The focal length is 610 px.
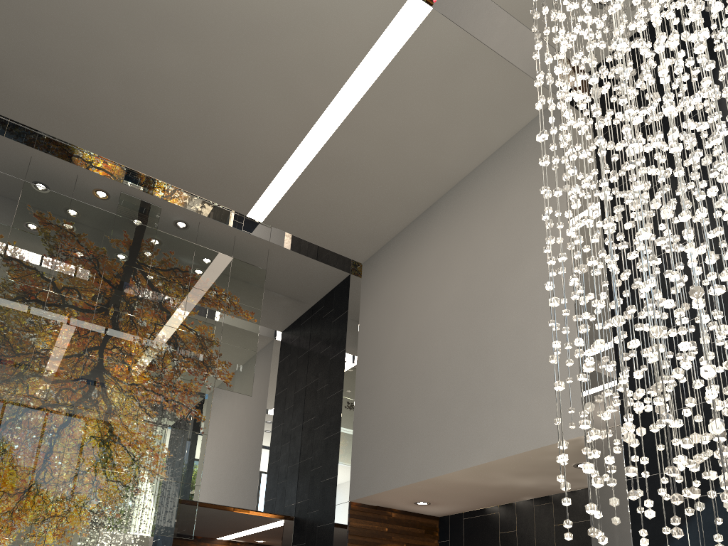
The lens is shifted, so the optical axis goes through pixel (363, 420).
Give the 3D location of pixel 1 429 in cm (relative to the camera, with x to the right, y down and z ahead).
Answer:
(-332, 8, 562)

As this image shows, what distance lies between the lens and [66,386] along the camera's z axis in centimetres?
602

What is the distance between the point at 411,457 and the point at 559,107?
3.52 meters

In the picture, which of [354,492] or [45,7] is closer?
[45,7]

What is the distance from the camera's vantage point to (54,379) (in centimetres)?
598

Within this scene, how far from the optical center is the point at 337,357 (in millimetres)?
8005

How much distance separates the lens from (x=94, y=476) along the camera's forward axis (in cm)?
595

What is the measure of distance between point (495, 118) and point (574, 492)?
3589 millimetres

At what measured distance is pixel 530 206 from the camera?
5414mm

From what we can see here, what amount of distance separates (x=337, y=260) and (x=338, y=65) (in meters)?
2.89

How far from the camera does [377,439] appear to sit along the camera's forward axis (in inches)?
264

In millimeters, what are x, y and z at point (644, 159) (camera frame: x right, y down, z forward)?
(1550, -1440, 3388)

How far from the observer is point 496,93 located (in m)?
5.40

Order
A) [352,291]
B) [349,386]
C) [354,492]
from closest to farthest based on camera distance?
[354,492]
[349,386]
[352,291]

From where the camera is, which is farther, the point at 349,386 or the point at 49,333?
the point at 349,386

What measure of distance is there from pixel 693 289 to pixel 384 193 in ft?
16.8

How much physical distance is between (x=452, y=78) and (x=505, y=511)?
4.23 metres

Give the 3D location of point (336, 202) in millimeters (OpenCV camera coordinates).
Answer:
(-307, -2439, 6879)

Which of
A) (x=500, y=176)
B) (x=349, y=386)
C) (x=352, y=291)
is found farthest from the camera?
(x=352, y=291)

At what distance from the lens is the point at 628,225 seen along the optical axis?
3.07 metres

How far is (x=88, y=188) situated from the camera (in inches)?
269

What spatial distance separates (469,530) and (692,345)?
14.8ft

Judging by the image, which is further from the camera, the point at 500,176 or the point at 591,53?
the point at 500,176
